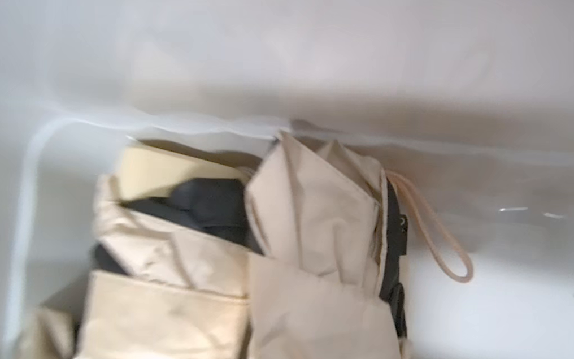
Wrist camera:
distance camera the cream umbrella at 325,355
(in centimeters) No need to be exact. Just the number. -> 11
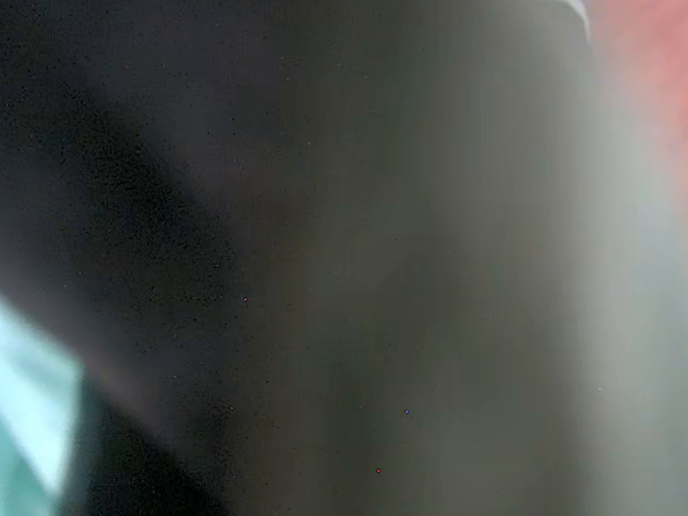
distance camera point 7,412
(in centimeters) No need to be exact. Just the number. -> 10
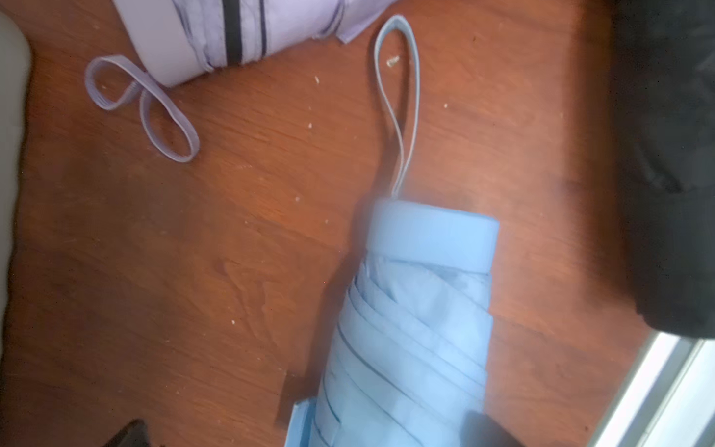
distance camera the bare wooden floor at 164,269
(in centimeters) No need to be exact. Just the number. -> 17
